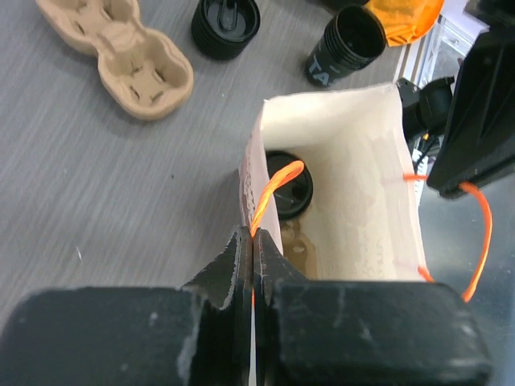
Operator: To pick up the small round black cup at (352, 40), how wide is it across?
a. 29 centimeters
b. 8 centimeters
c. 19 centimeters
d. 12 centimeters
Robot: b
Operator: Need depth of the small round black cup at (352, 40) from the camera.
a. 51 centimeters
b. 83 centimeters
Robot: a
